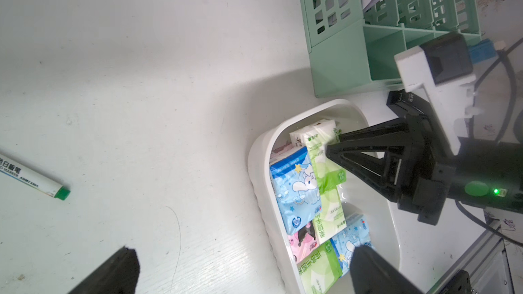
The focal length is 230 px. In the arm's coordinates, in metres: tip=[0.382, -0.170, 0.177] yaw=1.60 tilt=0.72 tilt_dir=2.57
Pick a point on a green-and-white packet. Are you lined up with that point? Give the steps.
Green-and-white packet: pixel (315, 136)
Going straight down, the gripper lands at: (177, 195)
Error right in the image ≈ 0.137 m
Error up in the image ≈ 0.058 m
Image right, in the arm's axes = (cos(yaw), sin(yaw)) = (cos(1.60), sin(1.60)) = (-0.029, 1.000)
Image up, in the arm's axes = (-sin(yaw), cos(yaw)) = (-1.000, -0.029)
Move = error right · image right + error up · image up = 0.137 · (-0.029, 1.000) + 0.058 · (-1.000, -0.029) = (-0.062, 0.135) m
Target = tip + move = (0.382, -0.170) + (-0.062, 0.135) = (0.320, -0.035) m
Length of the move = √((-0.062)² + 0.135²) = 0.149 m
Lined up (within 0.02 m)? 0.149 ≥ 0.02, so no
